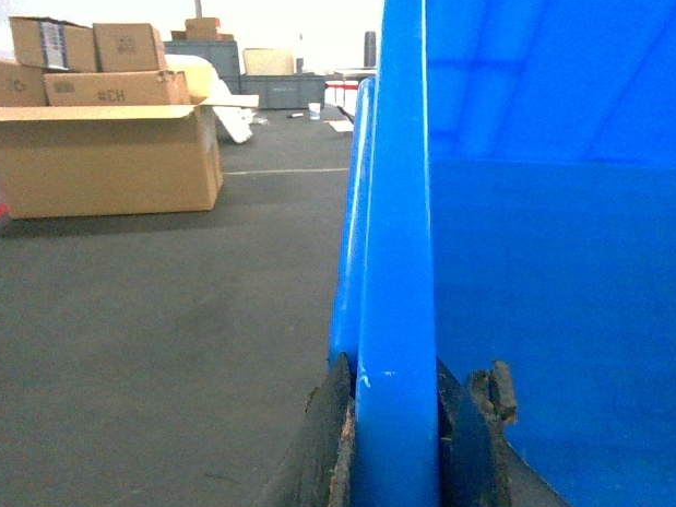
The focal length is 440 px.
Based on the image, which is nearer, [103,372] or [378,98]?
[378,98]

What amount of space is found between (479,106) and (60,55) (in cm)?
98.8

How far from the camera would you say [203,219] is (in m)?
1.078

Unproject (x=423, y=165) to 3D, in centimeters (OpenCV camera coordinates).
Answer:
(2.1, -2.1, 10.8)

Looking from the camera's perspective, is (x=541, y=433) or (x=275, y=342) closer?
(x=541, y=433)

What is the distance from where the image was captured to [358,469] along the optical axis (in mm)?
71

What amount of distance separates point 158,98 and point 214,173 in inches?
9.20

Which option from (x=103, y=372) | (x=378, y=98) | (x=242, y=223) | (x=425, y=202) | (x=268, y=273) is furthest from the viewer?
(x=242, y=223)

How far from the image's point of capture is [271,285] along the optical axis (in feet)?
2.551

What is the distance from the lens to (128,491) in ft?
1.351

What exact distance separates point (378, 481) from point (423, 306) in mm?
33

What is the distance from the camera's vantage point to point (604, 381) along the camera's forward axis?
240 mm

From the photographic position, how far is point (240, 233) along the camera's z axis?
99.3 cm

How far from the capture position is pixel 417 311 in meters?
0.086

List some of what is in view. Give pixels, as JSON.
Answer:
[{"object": "open cardboard box", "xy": [103, 157]}]

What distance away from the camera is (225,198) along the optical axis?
1225 millimetres

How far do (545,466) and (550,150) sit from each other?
20.2cm

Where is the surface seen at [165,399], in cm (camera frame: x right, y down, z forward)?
(-20.3, 17.2, 52.1)
